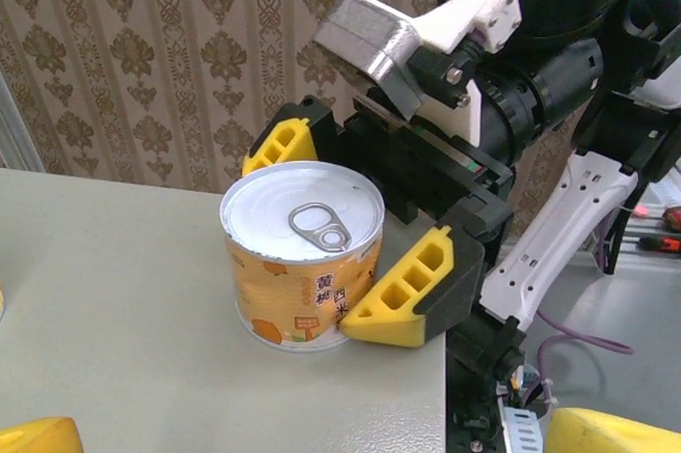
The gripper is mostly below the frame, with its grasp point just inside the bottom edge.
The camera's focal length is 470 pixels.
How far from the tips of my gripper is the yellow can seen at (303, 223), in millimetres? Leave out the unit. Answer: 120
